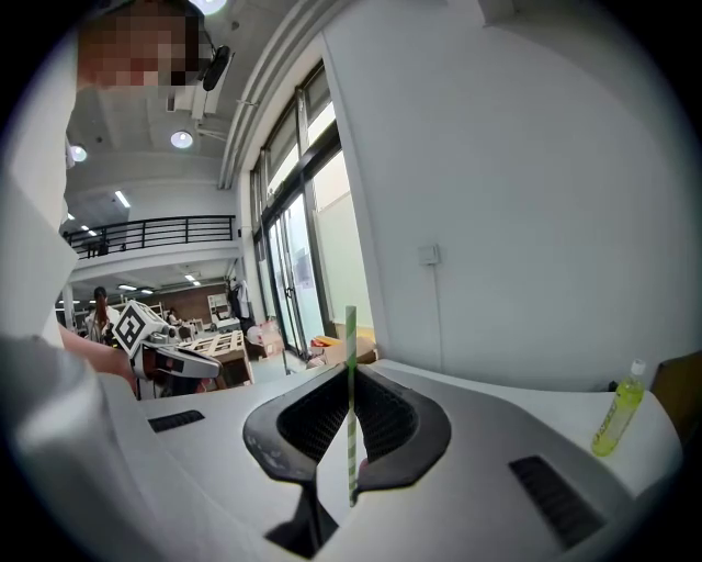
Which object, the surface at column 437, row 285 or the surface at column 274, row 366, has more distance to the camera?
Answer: the surface at column 274, row 366
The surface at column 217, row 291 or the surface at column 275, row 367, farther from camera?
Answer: the surface at column 217, row 291
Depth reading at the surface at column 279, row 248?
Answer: 2.45 metres
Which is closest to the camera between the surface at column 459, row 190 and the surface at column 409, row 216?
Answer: the surface at column 459, row 190
